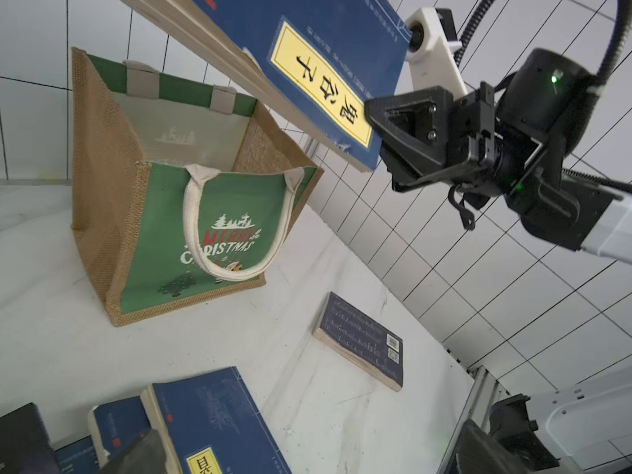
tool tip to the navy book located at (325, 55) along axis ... 185 millimeters
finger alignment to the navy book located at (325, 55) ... right by 14 millimeters, then up by 118 millimeters
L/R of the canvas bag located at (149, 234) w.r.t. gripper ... left
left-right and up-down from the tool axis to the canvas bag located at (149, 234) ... left by 165 millimeters, then down by 24 millimeters
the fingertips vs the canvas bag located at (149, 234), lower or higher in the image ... lower
